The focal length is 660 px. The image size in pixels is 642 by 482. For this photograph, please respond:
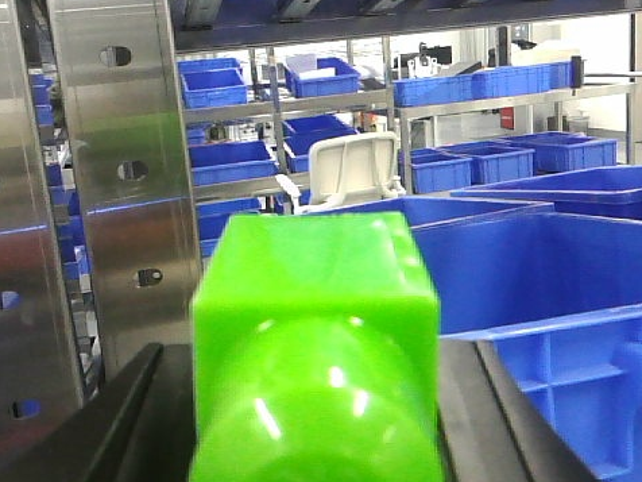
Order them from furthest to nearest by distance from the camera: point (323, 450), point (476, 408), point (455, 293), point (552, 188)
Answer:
point (552, 188), point (455, 293), point (476, 408), point (323, 450)

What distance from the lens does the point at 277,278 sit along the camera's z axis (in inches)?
3.56

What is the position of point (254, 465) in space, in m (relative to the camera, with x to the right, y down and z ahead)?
(-0.007, 0.024, 0.074)

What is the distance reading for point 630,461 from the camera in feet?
1.08

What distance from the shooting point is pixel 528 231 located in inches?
29.35

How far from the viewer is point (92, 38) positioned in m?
0.27

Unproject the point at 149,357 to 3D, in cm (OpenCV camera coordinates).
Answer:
(-2.9, 2.0, 11.4)

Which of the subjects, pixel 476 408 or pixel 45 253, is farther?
pixel 45 253

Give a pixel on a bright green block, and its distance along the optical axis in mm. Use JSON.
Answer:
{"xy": [313, 346], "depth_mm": 80}

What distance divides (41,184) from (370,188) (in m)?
2.26

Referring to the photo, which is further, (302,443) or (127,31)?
(127,31)

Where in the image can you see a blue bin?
(603, 307)

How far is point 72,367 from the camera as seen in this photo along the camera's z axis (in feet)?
0.95

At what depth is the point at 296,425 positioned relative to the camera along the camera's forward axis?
0.07 m

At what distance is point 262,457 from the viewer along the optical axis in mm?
74

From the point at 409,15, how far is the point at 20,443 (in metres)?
0.94

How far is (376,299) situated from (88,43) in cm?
23.3

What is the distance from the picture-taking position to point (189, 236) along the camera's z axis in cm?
30.1

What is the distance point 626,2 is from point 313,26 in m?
0.57
